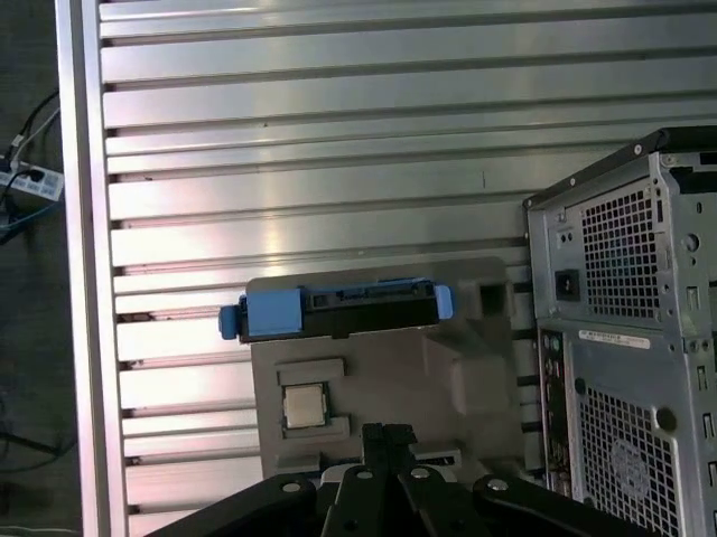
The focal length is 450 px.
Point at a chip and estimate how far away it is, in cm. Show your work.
Pixel: (299, 404)
Endpoints: (303, 385), (307, 428)
Apparent span = √((307 − 303)² + (428 − 385)²) = 43 px
Real span ≈ 3.3 cm
Depth = focal length × real span / apparent span = 450 × 3.3 / 43 = 34.5 cm
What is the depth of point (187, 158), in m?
0.382
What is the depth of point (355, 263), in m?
0.380
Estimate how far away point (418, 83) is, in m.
0.388
